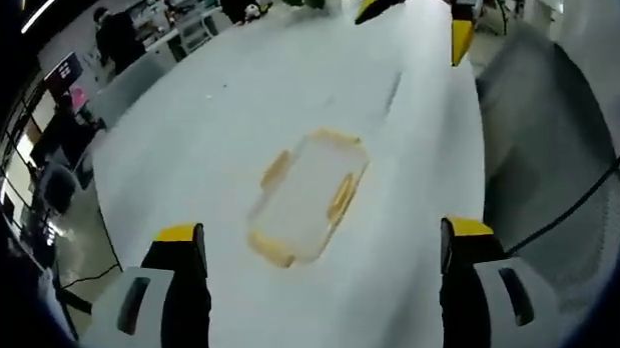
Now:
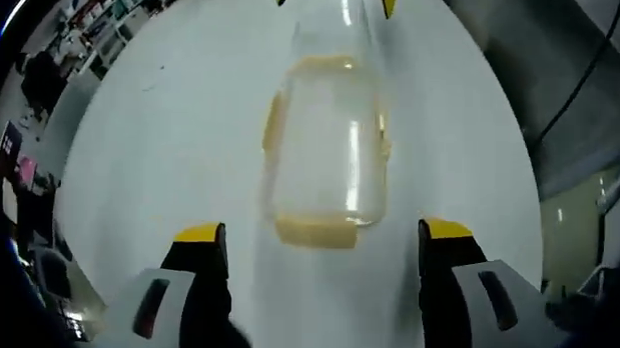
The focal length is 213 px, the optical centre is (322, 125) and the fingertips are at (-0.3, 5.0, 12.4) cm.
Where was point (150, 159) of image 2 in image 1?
[191, 154]
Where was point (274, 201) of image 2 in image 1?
[256, 224]
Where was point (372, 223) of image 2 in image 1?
[306, 260]
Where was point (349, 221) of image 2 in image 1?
[291, 254]
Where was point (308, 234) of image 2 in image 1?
[266, 251]
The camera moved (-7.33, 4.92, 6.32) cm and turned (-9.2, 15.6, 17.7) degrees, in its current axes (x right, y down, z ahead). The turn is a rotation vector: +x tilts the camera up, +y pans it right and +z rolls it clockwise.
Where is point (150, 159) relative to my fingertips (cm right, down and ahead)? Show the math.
Same point in image 1: (191, 154)
Lens distortion: too large to triangulate
Estimated depth: about 22.9 cm
Right of the camera: about -24.8 cm
Down from the camera: about 4.9 cm
From the fingertips = (right, down, depth) - fingertips = (-24.8, 4.9, 22.9) - (-0.3, 5.0, 12.4) = (-24.5, -0.1, 10.5) cm
Between the fingers? no
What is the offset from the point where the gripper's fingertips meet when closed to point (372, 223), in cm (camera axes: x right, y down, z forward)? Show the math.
Same point in image 1: (306, 260)
Lens distortion: noticeable, but triangulation still works here
Corrected for the turn = (306, 260) rotated by (9.2, -15.6, -17.7) degrees = (286, 227)
Parallax in x = 286 - 372 = -86 px
Pixels from centre = 286 - 322 = -36 px
Depth = (focal length * move right - pixels from centre * move ahead) / parallax = (213 * (-7.33) - (-36) * 6.32) / (-86) = (-1561.29 - (-227.52)) / (-86) = -1333.77 / (-86) = 15.5 cm
Right of the camera: about 4.0 cm
Down from the camera: about 7.9 cm
From the fingertips = (right, down, depth) - fingertips = (4.0, 7.9, 15.5) - (-0.3, 5.0, 12.4) = (4.3, 2.9, 3.1) cm
Between the fingers? no
